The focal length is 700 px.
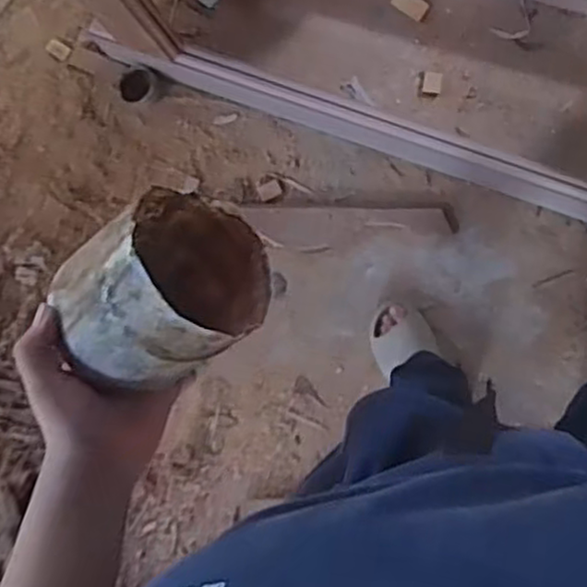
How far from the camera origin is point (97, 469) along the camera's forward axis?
519 mm

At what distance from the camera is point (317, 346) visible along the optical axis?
147.1 centimetres

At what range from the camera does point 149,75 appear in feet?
4.943

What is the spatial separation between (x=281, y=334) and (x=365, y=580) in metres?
1.243

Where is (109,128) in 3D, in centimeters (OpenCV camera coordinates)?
(-37.2, -35.1, 152.5)

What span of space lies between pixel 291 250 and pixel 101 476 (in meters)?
0.963

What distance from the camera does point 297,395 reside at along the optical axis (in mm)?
1480

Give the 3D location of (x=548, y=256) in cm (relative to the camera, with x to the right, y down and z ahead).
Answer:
(50.8, -6.9, 133.8)

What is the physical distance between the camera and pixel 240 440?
4.937 feet

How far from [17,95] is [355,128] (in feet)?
2.375

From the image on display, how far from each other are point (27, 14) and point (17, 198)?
0.398m

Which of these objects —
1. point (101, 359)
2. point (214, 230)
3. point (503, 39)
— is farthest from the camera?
point (503, 39)

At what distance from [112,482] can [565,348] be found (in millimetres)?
1062

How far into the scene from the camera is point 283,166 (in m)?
1.458

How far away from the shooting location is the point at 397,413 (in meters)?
0.555

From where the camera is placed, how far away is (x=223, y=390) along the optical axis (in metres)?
1.505

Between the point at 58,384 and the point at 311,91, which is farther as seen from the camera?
the point at 311,91

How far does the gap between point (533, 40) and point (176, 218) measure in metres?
1.026

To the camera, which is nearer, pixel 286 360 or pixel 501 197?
pixel 501 197

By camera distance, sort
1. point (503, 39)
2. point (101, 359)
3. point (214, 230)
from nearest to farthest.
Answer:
point (101, 359)
point (214, 230)
point (503, 39)

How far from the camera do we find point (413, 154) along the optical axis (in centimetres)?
140.0

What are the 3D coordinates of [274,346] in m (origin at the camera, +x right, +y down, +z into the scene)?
(-0.025, 0.094, 1.482)

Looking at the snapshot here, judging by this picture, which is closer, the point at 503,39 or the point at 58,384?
the point at 58,384
